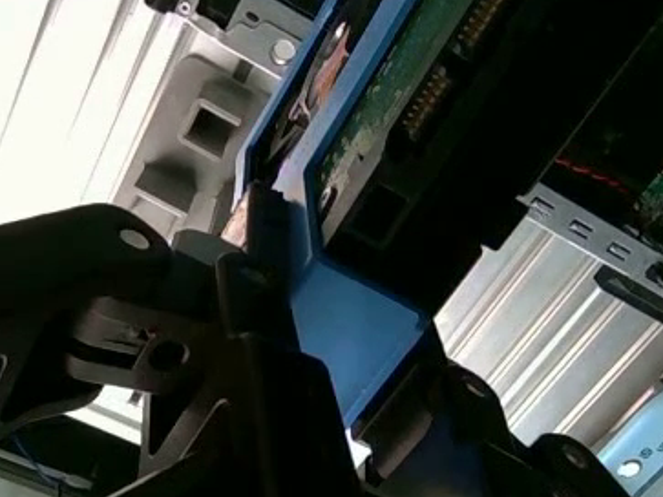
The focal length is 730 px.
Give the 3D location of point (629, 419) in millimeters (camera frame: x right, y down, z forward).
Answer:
(224, 130, 553)

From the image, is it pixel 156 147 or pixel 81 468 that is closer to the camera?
pixel 156 147

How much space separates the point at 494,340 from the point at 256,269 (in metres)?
0.468

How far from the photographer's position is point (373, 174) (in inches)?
5.00

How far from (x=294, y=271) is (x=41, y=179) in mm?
408

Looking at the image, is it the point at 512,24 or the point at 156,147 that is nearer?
the point at 512,24

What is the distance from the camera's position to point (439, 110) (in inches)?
4.87

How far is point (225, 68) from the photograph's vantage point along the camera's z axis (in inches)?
18.20

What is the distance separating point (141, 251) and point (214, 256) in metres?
0.022

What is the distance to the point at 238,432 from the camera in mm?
84

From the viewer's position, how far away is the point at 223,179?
19.14 inches

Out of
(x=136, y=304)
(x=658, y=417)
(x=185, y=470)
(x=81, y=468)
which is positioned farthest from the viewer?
(x=81, y=468)

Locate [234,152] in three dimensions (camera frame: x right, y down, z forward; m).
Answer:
(-0.064, -0.062, 0.480)

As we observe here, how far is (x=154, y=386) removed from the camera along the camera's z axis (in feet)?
0.350

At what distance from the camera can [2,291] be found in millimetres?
86

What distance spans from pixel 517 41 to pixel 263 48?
0.192 m

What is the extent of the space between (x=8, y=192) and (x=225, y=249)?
416mm

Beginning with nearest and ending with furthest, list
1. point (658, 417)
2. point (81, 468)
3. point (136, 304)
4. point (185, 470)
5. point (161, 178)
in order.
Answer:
point (185, 470), point (136, 304), point (161, 178), point (658, 417), point (81, 468)

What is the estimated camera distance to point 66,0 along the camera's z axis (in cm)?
44.1

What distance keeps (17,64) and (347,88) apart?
367 millimetres

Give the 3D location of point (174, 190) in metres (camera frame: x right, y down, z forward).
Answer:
(-0.102, -0.037, 0.469)

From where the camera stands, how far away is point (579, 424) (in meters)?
0.597

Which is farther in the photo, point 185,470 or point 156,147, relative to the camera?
point 156,147
